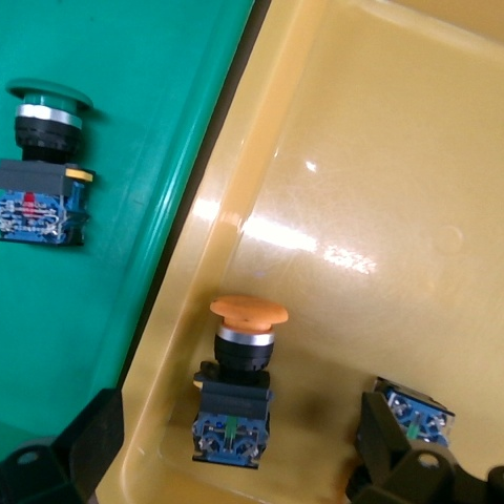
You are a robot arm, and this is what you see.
Operator: 4 cm forward along the gripper axis — would that still leave it short of the green tray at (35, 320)?
Robot: yep
Operator: What lateral correction lines the TCP up with the green tray (cm)?
Robot: 11.7 cm to the left
Operator: Up-down offset from the TCP line to the green tray, per the wrist camera (cm)?
Robot: 1.7 cm up
